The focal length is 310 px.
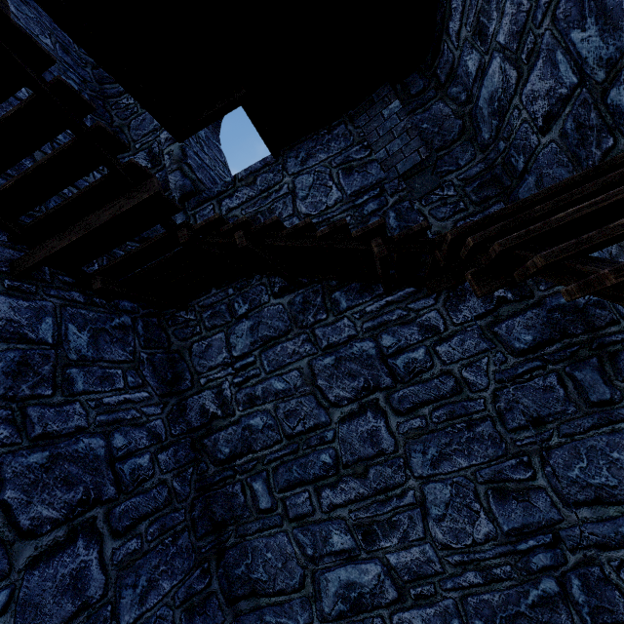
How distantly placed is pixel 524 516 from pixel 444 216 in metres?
4.03

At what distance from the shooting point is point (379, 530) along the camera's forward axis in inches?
165

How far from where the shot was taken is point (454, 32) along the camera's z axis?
4098 mm

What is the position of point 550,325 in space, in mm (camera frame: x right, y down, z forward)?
(3083, 170, 4035)

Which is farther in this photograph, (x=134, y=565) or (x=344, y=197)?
(x=344, y=197)

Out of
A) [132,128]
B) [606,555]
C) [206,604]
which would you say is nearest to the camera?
[606,555]

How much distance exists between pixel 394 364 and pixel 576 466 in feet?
7.85

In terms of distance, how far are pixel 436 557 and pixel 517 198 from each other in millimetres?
4804

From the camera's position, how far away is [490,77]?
3.79m

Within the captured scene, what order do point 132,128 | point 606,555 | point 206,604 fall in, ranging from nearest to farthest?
1. point 606,555
2. point 206,604
3. point 132,128

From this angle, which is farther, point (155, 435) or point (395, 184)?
point (395, 184)

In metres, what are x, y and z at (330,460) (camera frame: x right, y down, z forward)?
(0.26, 2.15, 4.51)

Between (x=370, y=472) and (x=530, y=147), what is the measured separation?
4562 millimetres

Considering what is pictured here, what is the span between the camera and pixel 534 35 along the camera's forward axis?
295cm

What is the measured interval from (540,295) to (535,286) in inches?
5.5

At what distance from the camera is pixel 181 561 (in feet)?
13.5

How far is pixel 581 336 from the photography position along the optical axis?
3867 millimetres

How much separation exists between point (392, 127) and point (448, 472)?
16.8 feet

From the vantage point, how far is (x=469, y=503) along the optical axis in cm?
397

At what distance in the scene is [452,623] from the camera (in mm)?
3828

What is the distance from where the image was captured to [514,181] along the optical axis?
164 inches

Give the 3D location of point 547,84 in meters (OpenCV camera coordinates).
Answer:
(2.30, -2.22, 3.04)
